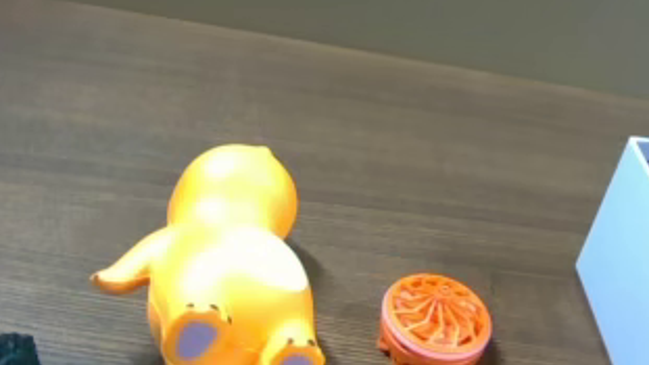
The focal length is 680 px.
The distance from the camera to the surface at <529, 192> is 459 millimetres.
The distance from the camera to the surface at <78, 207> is 385 millimetres.
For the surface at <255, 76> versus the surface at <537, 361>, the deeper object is the surface at <255, 76>.
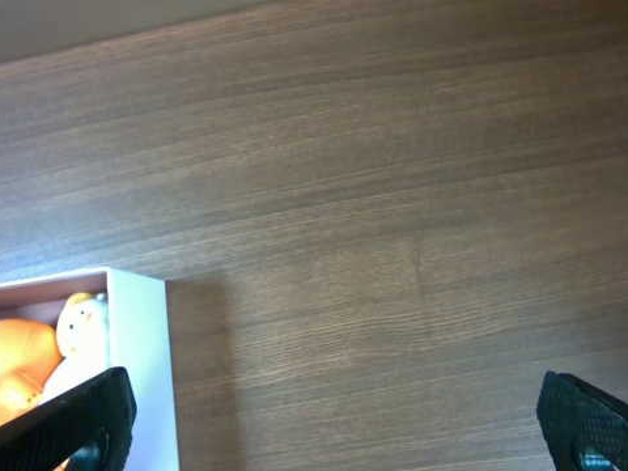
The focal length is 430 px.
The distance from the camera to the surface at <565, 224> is 377 millimetres.
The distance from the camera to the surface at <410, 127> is 416 millimetres.
